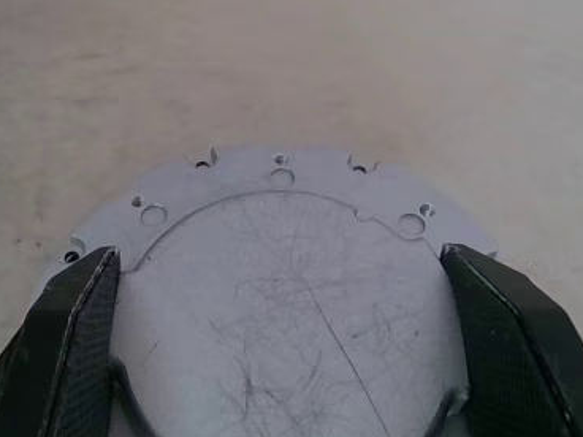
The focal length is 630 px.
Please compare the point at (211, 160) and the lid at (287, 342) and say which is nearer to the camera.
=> lid at (287, 342)
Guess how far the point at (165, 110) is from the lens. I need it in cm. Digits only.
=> 17.9
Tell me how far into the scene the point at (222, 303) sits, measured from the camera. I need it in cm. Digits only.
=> 9.9
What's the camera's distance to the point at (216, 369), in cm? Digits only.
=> 9.3
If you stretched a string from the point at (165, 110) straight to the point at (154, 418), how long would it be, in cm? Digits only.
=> 11.1
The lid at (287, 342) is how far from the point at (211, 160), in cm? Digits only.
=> 4.2
